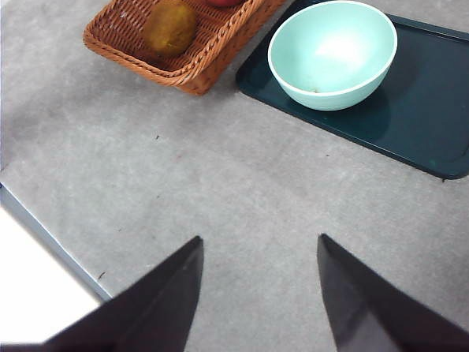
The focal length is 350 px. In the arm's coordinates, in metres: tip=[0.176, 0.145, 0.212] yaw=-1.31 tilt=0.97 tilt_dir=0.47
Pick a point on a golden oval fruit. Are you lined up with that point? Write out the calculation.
Golden oval fruit: at (169, 27)
Spot straight below the gripper: (327, 327)
Offset right in the picture ≈ -0.143 m
Offset up in the picture ≈ 0.313 m
Picture right, in the arm's axes = (cos(yaw), sin(yaw)) = (cos(-1.31), sin(-1.31)) = (0.258, -0.966)
Picture up, in the arm's axes = (-sin(yaw), cos(yaw)) = (0.966, 0.258)
Move = offset right × picture right + offset up × picture up = -0.143 × (0.258, -0.966) + 0.313 × (0.966, 0.258) = (0.265, 0.219) m
Target = tip + move = (0.176, 0.145) + (0.265, 0.219) = (0.441, 0.364) m
Length of the move = √(0.265² + 0.219²) = 0.344 m
Lined up (within 0.02 m)? 0.344 ≥ 0.02, so no
